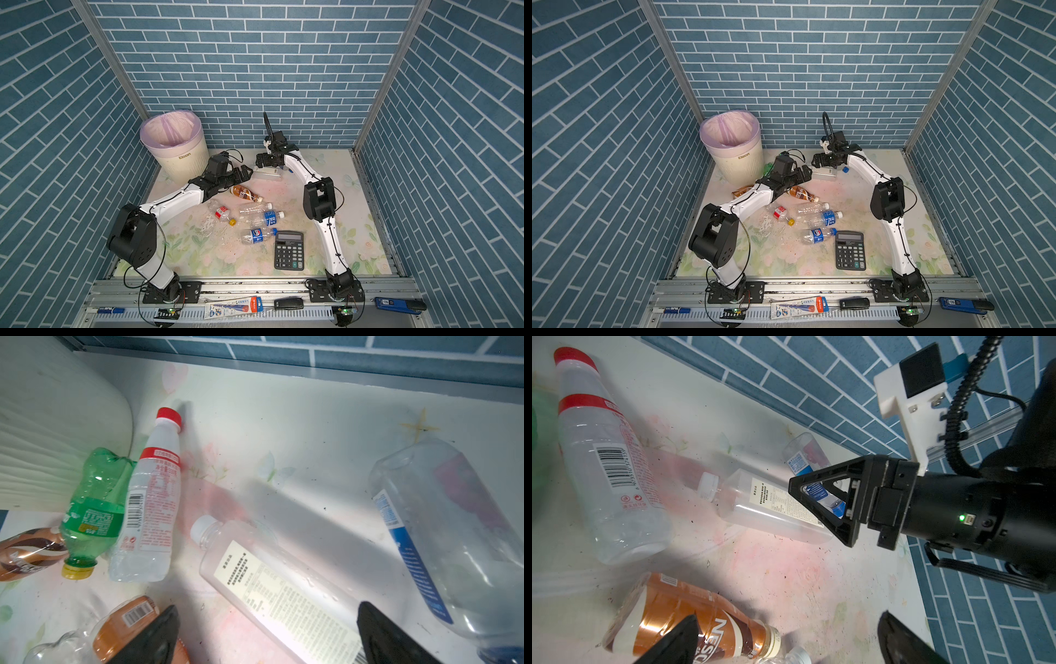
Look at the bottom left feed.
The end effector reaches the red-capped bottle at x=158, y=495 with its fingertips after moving 11.9cm to the left, 0.6cm up and 13.2cm forward.
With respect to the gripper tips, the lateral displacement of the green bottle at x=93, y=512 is 20.6cm to the left.
